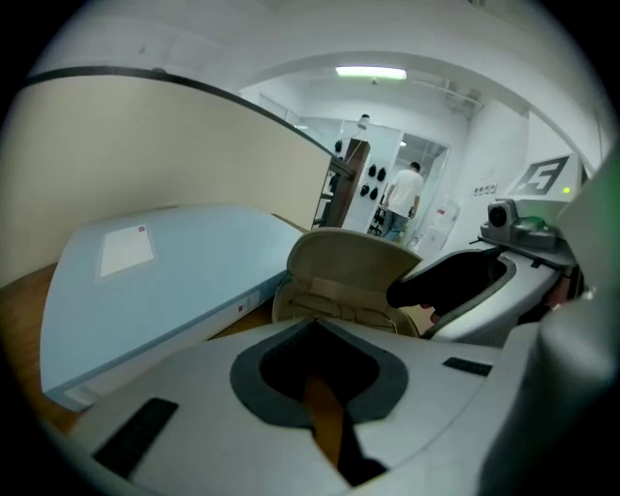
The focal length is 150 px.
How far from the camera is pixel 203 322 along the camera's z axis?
0.284 ft

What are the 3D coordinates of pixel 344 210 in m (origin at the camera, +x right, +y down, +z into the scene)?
(0.287, -0.314, 1.247)

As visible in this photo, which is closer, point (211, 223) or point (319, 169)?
point (211, 223)

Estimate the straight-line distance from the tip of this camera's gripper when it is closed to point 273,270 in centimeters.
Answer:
6.9

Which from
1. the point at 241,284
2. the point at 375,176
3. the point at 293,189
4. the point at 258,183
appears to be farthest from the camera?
the point at 375,176

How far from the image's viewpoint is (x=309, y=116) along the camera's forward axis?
2872 millimetres

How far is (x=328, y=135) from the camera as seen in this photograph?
285.8 centimetres

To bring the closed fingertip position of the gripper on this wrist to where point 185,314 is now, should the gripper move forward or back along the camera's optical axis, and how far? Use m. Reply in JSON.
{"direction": "back", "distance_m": 0.032}

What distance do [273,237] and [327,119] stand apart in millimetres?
3900

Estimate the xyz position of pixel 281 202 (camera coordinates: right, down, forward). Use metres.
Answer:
(-0.099, -0.142, 0.462)

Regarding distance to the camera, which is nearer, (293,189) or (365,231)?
(293,189)

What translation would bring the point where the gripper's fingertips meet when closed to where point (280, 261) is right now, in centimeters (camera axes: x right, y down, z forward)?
(-4.5, -3.6, 5.9)

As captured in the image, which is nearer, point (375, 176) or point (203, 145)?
point (203, 145)

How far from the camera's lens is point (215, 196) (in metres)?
0.27

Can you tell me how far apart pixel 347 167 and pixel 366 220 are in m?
2.19

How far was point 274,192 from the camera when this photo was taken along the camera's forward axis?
416 millimetres

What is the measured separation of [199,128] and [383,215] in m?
4.28

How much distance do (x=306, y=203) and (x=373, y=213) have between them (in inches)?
103.81

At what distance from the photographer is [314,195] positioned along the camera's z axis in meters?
0.60

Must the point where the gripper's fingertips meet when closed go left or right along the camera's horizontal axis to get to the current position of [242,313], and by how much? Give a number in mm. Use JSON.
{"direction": "left", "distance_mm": 74}

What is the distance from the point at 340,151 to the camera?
282.8 cm

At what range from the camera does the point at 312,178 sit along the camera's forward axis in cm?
54.2

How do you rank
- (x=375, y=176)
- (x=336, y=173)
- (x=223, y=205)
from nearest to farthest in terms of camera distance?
(x=223, y=205), (x=336, y=173), (x=375, y=176)

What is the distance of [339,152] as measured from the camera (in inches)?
111.98

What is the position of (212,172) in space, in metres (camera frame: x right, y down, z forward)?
(-0.199, -0.148, 0.244)

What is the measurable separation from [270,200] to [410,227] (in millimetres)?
3615

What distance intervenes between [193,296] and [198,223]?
13.7 centimetres
